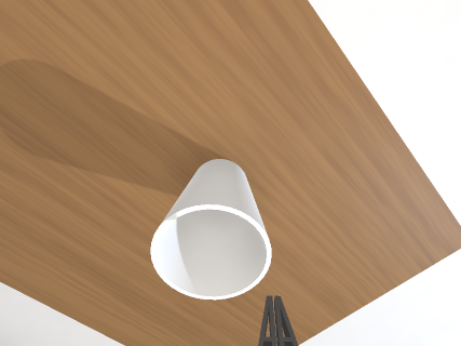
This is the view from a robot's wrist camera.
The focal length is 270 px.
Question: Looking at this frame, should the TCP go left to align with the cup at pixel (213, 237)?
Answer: Yes.

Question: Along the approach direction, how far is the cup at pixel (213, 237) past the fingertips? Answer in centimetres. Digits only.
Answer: 9.3

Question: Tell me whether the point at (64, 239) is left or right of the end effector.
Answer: left

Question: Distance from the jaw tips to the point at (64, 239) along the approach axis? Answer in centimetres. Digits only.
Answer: 13.2

